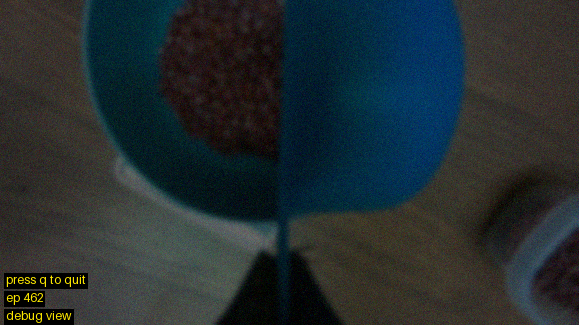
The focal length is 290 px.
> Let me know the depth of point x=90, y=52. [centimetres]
14.8
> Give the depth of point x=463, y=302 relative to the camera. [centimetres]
30.0
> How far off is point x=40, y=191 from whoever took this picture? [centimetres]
27.7
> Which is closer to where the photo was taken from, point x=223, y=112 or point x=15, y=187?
point x=223, y=112
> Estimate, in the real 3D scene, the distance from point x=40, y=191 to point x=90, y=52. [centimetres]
20.5
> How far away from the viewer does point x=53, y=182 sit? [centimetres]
27.5
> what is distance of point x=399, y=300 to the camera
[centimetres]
30.1
